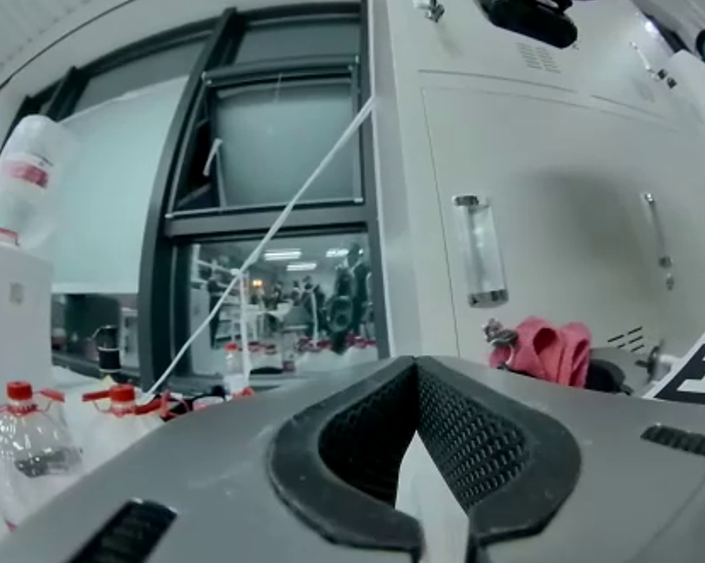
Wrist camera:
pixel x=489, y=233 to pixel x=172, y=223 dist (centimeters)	120.4
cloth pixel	x=547, y=351
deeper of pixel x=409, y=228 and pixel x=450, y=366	pixel x=409, y=228
